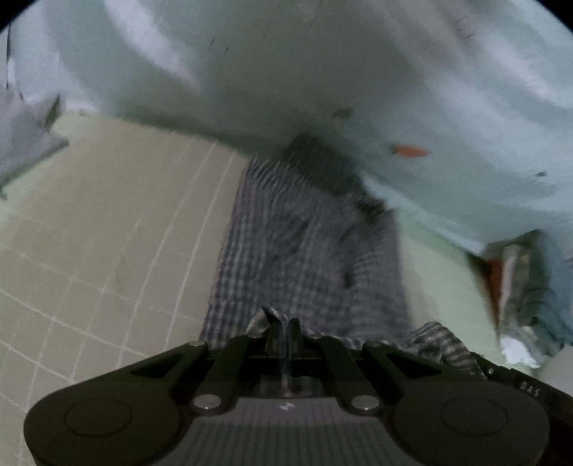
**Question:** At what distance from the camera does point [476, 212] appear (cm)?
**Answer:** 48.5cm

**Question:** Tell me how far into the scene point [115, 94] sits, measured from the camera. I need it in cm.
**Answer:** 32.4cm

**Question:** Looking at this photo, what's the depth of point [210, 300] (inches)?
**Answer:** 10.0in

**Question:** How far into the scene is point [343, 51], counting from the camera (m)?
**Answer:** 0.259m

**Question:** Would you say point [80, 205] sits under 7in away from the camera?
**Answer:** no

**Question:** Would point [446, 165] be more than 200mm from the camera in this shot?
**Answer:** yes

